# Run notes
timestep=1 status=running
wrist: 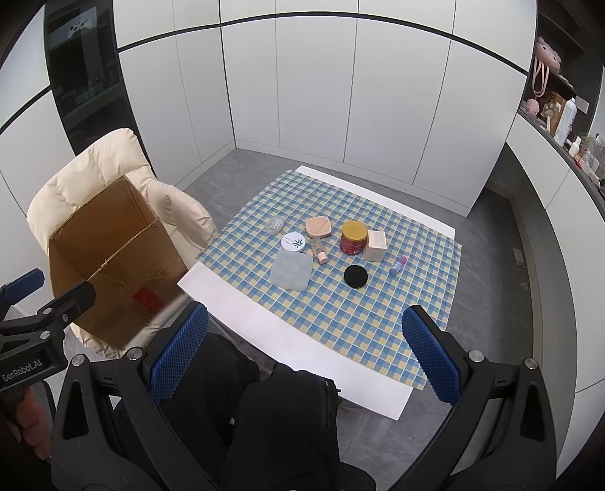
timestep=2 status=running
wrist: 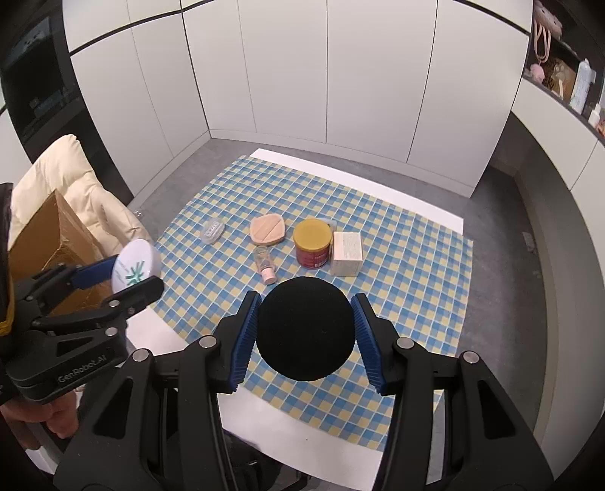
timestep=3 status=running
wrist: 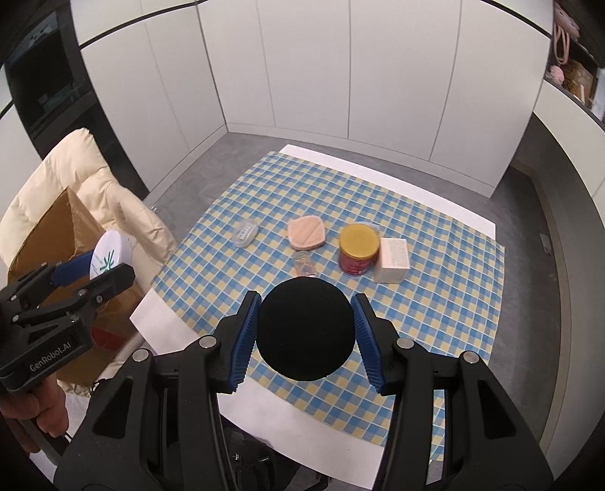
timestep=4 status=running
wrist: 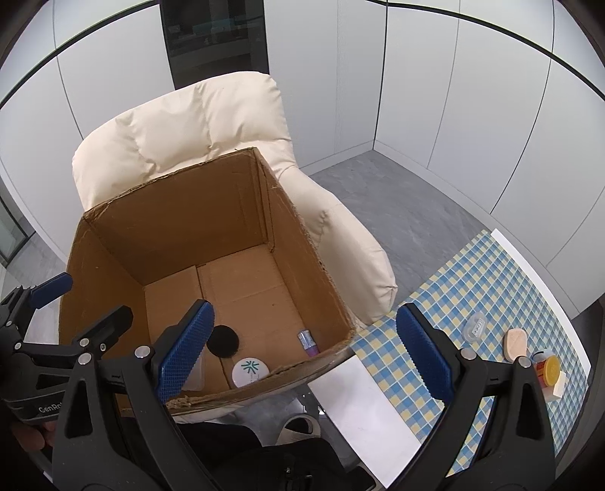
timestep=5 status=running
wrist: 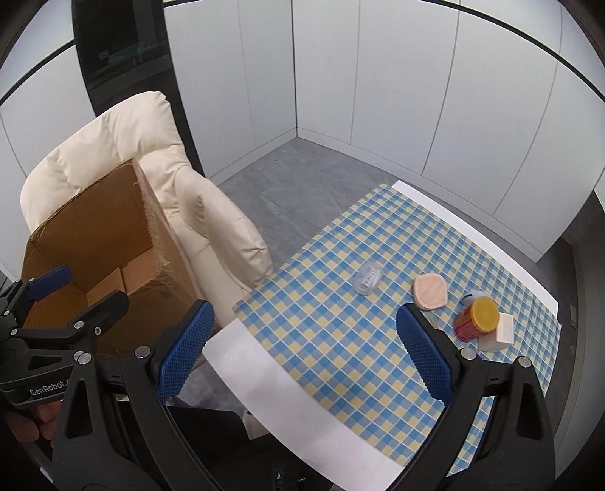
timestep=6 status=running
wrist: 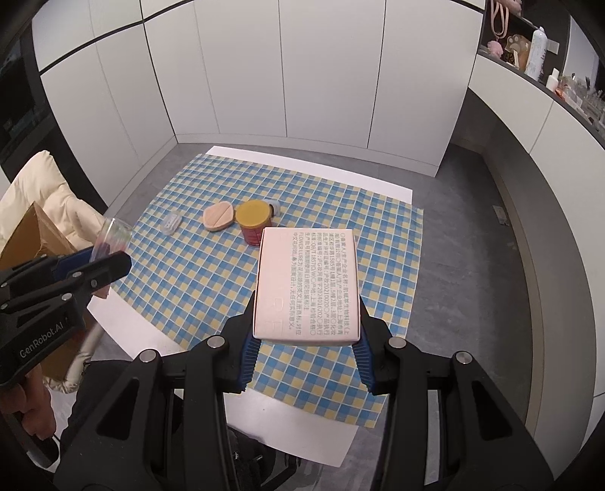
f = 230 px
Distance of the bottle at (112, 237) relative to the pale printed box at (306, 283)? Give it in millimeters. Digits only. 144
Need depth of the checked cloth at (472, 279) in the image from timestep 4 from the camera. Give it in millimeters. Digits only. 350
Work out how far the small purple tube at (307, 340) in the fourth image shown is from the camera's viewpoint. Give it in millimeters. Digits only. 333
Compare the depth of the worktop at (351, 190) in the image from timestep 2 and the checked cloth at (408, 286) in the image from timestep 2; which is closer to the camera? checked cloth
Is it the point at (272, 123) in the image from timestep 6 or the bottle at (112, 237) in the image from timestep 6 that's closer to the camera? bottle at (112, 237) in the image from timestep 6
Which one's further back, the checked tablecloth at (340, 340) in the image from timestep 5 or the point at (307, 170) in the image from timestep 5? point at (307, 170) in the image from timestep 5
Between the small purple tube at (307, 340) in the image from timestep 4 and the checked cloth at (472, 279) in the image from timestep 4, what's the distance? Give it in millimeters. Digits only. 324
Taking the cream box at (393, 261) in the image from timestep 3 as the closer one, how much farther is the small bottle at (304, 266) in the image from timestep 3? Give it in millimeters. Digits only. 54
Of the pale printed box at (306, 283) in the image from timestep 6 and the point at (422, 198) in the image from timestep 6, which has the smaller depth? pale printed box at (306, 283) in the image from timestep 6
